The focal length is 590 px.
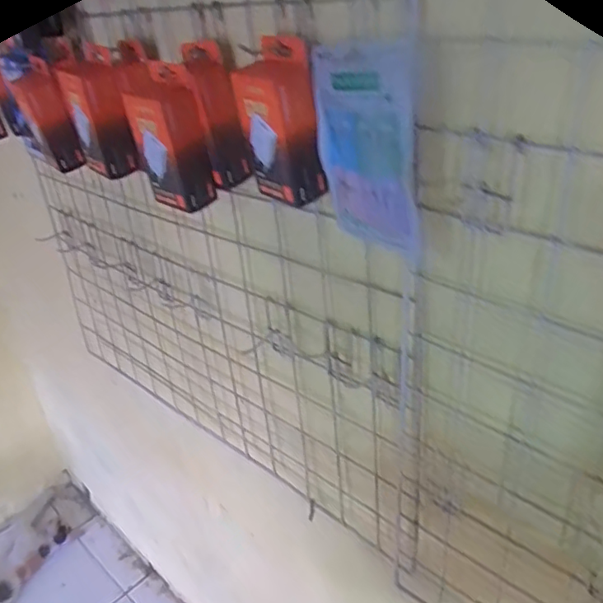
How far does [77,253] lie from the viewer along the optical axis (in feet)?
2.971

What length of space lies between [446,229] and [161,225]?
16.60 inches

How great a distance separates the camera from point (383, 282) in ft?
1.666

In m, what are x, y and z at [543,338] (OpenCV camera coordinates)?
(0.173, 0.026, 0.424)

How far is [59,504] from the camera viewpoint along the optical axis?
5.920ft

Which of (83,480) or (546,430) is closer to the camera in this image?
(546,430)

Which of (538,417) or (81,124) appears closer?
(538,417)

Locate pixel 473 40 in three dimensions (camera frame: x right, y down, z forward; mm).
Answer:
(105, -159, 362)

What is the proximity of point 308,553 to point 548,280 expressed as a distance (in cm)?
98.9

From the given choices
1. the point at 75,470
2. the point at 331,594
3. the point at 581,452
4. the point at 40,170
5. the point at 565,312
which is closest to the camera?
the point at 565,312

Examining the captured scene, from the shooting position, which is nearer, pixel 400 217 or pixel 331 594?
pixel 400 217

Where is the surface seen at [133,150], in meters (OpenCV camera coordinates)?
(-0.175, -0.158, 0.618)

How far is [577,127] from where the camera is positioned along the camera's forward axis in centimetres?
34.5

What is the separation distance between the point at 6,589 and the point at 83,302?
3.181ft

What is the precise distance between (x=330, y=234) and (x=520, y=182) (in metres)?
0.191

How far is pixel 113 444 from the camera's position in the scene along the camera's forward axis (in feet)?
4.850

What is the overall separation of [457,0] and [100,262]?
617mm

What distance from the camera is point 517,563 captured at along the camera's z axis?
1.731 ft

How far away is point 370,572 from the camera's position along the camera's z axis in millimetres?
1155

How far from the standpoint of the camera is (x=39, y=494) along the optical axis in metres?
1.759

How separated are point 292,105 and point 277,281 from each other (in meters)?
0.225

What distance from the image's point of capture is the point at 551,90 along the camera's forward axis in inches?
13.66

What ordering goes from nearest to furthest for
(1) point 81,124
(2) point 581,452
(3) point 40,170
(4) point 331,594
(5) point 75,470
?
(2) point 581,452 → (1) point 81,124 → (3) point 40,170 → (4) point 331,594 → (5) point 75,470
